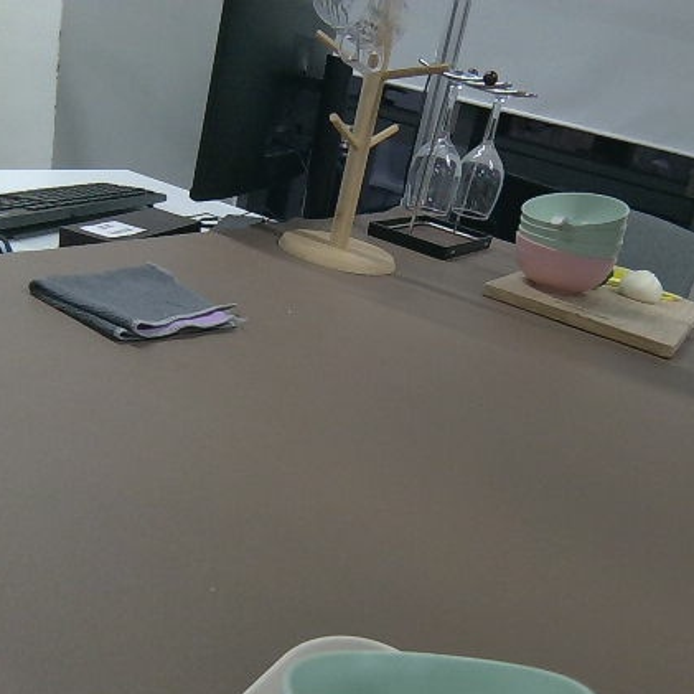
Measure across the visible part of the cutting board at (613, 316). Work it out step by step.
Actual size ~ 25.9 cm
Edges: (486, 295), (689, 330)
Size in the image = sqrt((689 - 486)**2 + (330 - 295)**2) = 206 px
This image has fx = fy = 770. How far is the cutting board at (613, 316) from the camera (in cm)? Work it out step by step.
Depth = focal length * actual size / size in the image = 770 * 25.9 / 206 = 96.8 cm
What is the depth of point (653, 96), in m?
2.24
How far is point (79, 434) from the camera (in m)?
0.43
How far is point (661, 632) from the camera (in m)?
0.39
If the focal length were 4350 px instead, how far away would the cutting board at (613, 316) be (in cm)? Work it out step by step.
Depth = focal length * actual size / size in the image = 4350 * 25.9 / 206 = 546.9 cm
